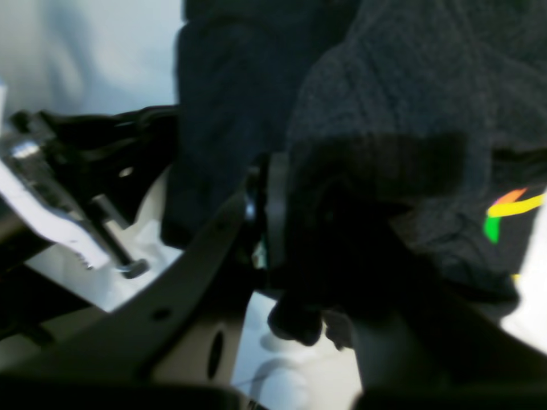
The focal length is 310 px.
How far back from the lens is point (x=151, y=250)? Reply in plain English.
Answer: Point (x=151, y=250) appears at a camera distance of 29.9 centimetres.
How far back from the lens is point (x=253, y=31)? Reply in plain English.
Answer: Point (x=253, y=31) appears at a camera distance of 20.3 centimetres.
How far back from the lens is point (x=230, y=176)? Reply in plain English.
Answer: Point (x=230, y=176) appears at a camera distance of 22.8 centimetres.
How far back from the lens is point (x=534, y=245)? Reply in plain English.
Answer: Point (x=534, y=245) appears at a camera distance of 16.5 centimetres.
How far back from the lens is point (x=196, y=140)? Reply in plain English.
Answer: Point (x=196, y=140) appears at a camera distance of 23.1 centimetres.
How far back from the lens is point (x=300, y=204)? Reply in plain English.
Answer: Point (x=300, y=204) appears at a camera distance of 9.3 centimetres.
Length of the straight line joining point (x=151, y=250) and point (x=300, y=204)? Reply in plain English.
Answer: The distance separating point (x=151, y=250) and point (x=300, y=204) is roughly 24.2 centimetres.
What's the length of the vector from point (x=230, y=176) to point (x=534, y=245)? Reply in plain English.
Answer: The distance separating point (x=230, y=176) and point (x=534, y=245) is roughly 19.4 centimetres.
